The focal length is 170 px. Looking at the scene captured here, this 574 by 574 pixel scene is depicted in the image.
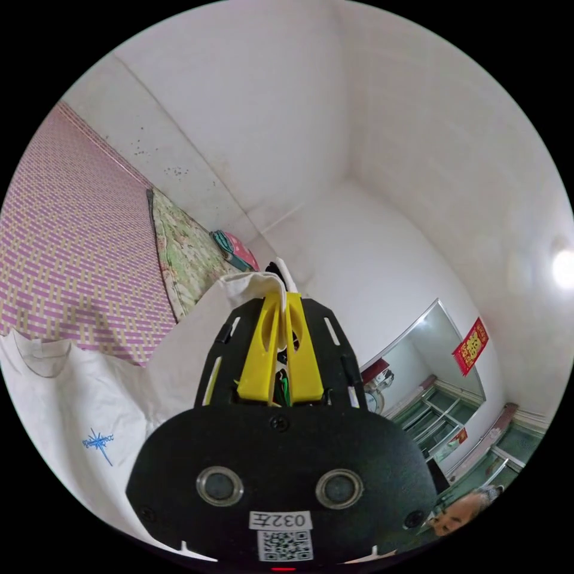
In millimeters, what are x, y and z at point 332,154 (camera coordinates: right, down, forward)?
(657, -2093, 2006)

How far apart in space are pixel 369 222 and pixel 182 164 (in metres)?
2.595

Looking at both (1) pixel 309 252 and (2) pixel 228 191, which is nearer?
(2) pixel 228 191

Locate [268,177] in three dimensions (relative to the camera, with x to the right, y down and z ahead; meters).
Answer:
(-0.272, -1.494, 1.886)

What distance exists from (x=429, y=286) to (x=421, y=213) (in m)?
1.081

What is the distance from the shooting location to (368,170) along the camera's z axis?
2.165 meters

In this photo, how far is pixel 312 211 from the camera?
8.506ft

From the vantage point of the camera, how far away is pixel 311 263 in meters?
2.417

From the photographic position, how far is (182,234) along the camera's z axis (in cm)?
126.8

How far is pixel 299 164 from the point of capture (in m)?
1.931

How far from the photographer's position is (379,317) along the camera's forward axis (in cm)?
207.4

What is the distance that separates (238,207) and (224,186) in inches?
15.10

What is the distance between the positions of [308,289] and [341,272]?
20.38 inches

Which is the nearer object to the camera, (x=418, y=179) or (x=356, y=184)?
(x=418, y=179)

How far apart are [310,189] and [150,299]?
267.6 cm

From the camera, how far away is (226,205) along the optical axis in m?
1.899

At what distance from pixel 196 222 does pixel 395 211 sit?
2.971 m

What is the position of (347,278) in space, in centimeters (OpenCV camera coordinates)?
(81.2, -19.3, 226.6)

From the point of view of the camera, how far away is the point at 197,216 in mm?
1760

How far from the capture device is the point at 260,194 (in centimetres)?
206.0
